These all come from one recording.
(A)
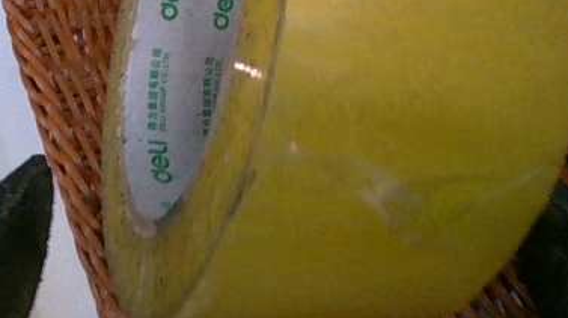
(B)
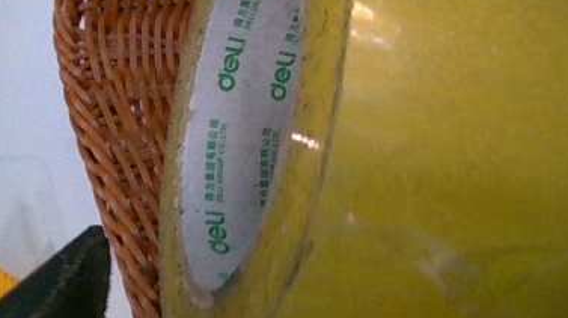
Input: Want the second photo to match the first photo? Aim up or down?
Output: down
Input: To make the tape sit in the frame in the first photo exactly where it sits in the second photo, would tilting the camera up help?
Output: yes
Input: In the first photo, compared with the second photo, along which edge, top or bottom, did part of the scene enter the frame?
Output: bottom
